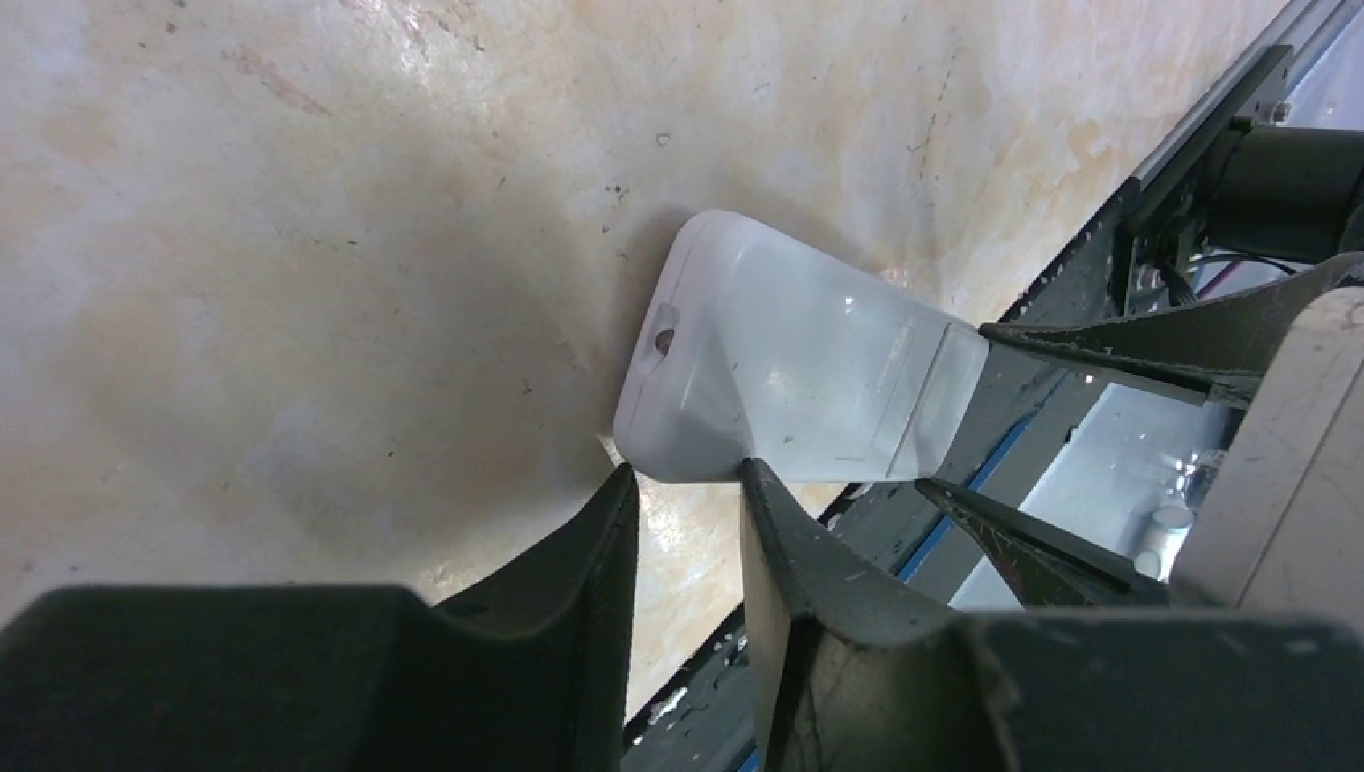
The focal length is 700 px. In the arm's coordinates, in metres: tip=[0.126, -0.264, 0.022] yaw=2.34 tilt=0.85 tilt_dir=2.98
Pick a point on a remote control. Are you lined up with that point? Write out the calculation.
Remote control: at (788, 362)
Where the gripper would land if it went straight down: (693, 476)
Gap right in the image ≈ 0.022 m
Gap up in the image ≈ 0.022 m
Image right, in the arm's axes = (cos(yaw), sin(yaw)) = (cos(2.34), sin(2.34)) = (-0.696, 0.718)
Image up, in the arm's axes = (-sin(yaw), cos(yaw)) = (-0.718, -0.696)
Move = gap right * image right + gap up * image up = 0.022 * (-0.696, 0.718) + 0.022 * (-0.718, -0.696) = (-0.031, 0.000) m
Goal = tip + move = (0.126, -0.264) + (-0.031, 0.000) = (0.095, -0.264) m
Length of the move = sqrt((-0.031)^2 + 0.000^2) = 0.031 m
Lined up (within 0.02 m)? 0.031 >= 0.02, so no
